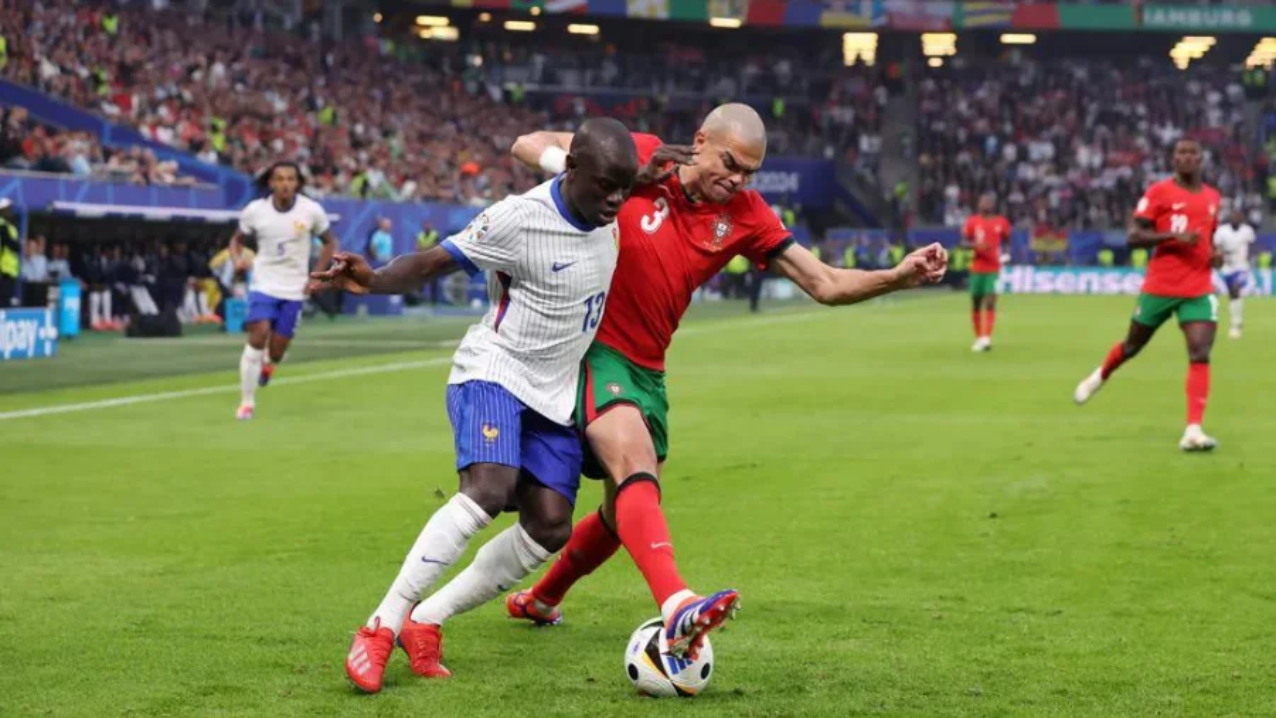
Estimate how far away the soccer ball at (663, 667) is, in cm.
629.7
